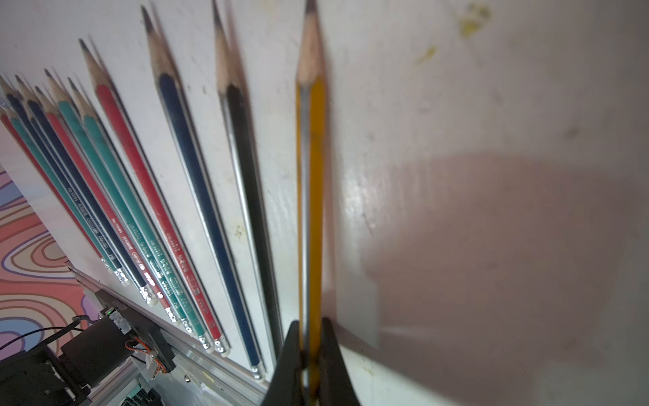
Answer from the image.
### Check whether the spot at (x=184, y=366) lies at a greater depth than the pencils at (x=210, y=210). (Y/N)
Y

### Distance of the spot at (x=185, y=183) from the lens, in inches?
Close to 4.2 inches.

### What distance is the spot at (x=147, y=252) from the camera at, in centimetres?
Roughly 16.3 centimetres from the viewpoint.

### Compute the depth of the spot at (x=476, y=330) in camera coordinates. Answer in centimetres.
6.2 centimetres.

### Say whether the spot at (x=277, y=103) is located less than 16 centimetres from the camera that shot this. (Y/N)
Y

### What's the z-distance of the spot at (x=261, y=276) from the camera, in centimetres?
That's 9.8 centimetres.

